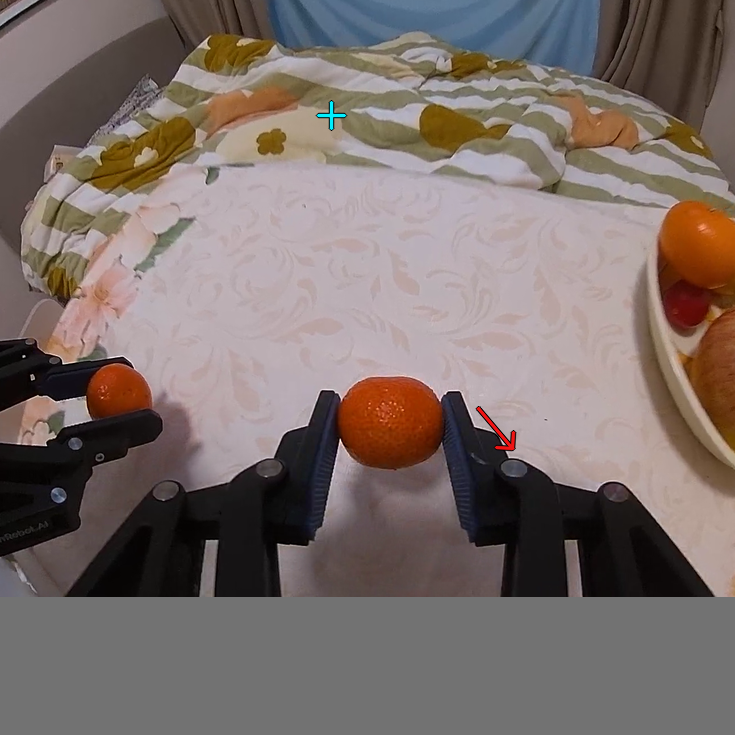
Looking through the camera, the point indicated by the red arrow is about 14 centimetres away.
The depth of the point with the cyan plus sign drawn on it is 64 centimetres.
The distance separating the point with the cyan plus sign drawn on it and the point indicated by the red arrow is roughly 68 centimetres.
